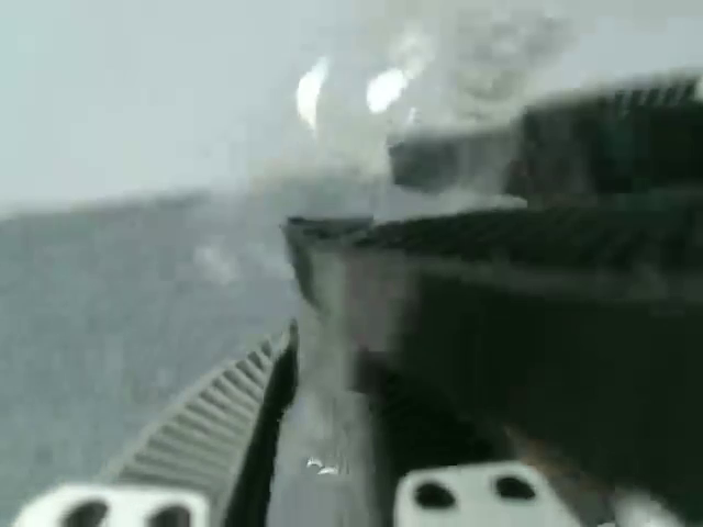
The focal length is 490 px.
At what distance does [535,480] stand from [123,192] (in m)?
0.47

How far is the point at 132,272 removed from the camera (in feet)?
1.22

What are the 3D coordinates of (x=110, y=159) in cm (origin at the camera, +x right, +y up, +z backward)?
(-21.5, 9.6, -44.6)

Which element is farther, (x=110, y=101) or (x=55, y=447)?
(x=110, y=101)

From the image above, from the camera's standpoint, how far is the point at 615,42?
0.48m

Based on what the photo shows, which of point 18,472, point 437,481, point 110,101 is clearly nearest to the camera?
point 437,481

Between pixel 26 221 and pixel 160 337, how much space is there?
0.20 m

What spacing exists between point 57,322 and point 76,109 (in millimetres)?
192

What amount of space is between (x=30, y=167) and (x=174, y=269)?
0.17 metres

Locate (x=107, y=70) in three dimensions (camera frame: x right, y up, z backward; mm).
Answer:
(-199, 160, -406)

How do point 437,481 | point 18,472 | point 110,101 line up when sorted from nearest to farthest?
1. point 437,481
2. point 18,472
3. point 110,101

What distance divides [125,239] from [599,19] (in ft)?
1.55

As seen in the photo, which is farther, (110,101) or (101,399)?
(110,101)

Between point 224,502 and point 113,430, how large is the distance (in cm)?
22.5

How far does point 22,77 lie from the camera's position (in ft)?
1.28

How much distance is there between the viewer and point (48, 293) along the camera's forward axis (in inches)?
13.84

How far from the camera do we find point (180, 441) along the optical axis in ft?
0.28

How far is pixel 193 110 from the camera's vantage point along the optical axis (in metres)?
0.45

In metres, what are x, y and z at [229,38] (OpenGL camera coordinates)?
(-0.103, 0.194, -0.422)

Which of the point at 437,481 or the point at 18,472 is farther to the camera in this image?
the point at 18,472

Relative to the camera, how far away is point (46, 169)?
43.3 centimetres

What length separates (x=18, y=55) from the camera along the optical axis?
0.38 m

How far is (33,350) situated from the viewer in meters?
0.31
